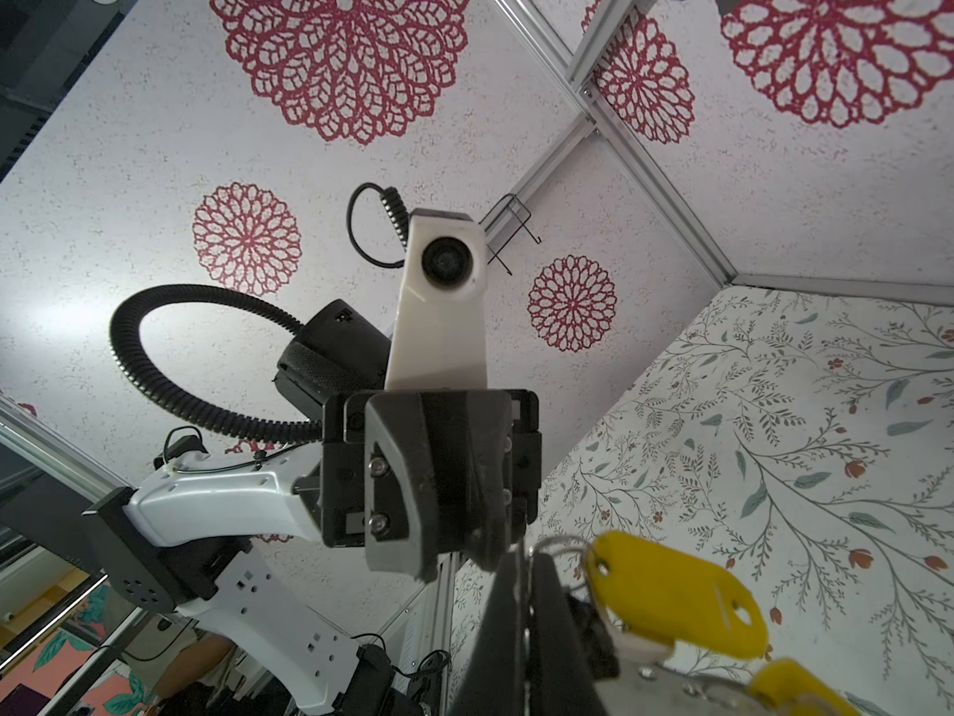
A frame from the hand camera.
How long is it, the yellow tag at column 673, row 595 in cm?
4.8 centimetres end to end.
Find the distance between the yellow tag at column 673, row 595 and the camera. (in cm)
The depth is 9.7 centimetres.
